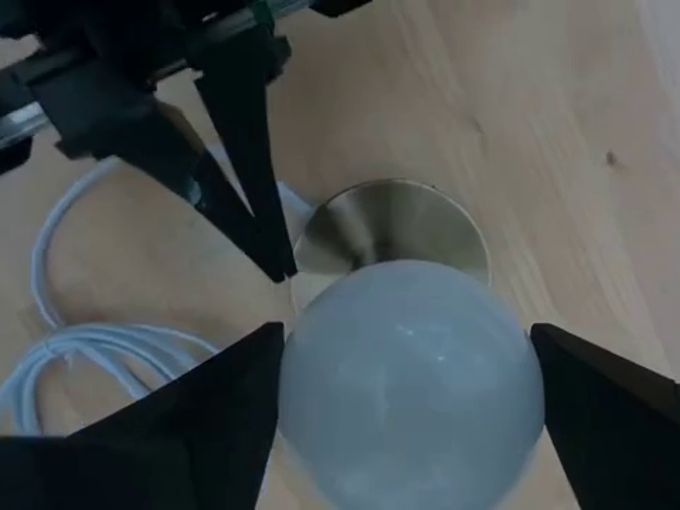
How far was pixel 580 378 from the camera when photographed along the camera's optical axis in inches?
3.20

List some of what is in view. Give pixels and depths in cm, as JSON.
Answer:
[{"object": "lightbulb", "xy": [407, 371], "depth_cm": 8.8}]

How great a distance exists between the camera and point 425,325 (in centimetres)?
9.0

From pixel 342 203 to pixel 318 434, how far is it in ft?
0.488

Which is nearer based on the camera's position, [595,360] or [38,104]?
[595,360]

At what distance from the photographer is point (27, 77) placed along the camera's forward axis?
0.405 ft

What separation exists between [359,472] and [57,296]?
0.221 meters

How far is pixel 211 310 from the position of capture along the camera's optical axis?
0.243 meters

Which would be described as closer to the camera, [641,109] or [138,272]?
[641,109]

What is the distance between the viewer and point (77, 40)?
124 millimetres

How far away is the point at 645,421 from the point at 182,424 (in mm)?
66

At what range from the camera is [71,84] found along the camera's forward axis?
12.4 cm

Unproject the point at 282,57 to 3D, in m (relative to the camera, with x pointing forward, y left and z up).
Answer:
(0.133, 0.016, 0.057)

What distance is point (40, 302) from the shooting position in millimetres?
248

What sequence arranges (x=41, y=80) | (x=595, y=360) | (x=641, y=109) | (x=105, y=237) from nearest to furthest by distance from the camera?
(x=595, y=360)
(x=41, y=80)
(x=641, y=109)
(x=105, y=237)

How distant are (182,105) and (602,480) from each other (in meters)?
0.223

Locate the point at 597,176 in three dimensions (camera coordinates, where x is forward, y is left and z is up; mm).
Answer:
(216, -125, 38)

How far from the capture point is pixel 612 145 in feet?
0.700
